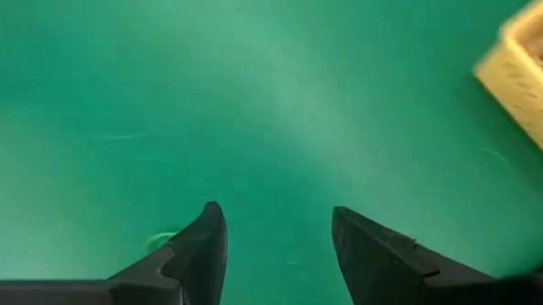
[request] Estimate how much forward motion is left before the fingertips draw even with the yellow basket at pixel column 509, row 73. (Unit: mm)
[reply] 89 millimeters
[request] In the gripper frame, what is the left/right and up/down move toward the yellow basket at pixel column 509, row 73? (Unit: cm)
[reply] right by 14.2 centimeters, up by 4.6 centimeters
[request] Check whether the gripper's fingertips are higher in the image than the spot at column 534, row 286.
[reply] yes
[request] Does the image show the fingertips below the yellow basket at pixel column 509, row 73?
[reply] yes
